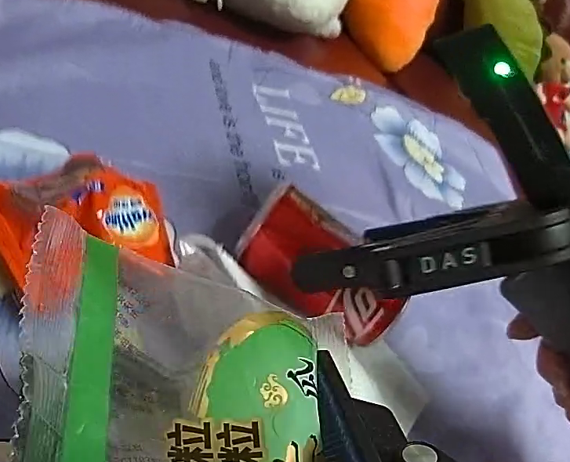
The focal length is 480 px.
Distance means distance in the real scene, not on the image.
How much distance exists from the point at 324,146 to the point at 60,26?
24.9cm

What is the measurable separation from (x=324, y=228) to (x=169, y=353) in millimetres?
171

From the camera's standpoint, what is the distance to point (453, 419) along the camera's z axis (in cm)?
29.8

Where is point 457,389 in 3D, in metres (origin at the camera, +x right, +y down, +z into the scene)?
(0.127, 0.111, 0.318)

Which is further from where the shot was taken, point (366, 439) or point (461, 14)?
point (461, 14)

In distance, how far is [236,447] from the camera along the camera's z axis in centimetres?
8.7

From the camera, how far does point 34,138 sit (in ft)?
0.876

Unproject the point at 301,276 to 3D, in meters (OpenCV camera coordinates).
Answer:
(0.008, 0.022, 0.235)

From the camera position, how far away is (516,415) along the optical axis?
0.333 metres

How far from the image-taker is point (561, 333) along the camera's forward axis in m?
0.198

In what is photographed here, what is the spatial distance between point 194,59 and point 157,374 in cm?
36.1

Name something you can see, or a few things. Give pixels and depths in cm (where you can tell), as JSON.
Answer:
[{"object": "orange sachet", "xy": [79, 214]}, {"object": "red cola can", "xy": [291, 238], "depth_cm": 25.4}]

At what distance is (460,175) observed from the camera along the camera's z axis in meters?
0.540

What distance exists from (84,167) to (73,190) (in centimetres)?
2.1

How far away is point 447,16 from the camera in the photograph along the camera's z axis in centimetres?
102.1

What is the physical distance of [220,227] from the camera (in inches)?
11.71

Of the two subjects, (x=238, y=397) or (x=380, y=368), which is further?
(x=380, y=368)

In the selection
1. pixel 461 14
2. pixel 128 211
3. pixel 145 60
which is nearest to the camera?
pixel 128 211
